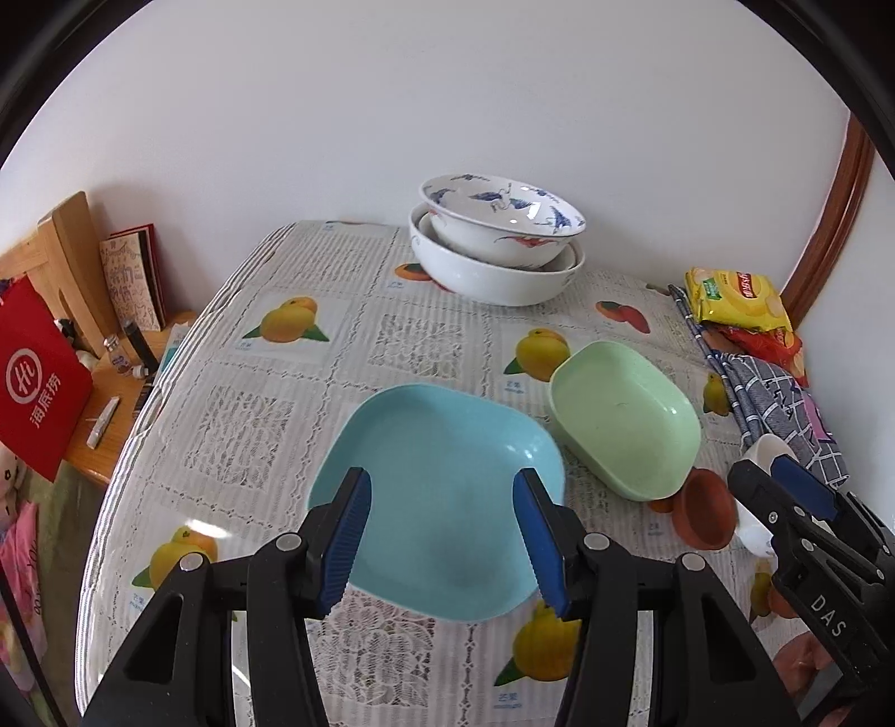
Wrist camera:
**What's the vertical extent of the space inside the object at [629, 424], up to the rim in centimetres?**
2.8

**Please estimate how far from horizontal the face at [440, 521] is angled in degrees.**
2

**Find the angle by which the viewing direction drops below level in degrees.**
47

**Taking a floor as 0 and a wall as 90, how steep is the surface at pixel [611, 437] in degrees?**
0

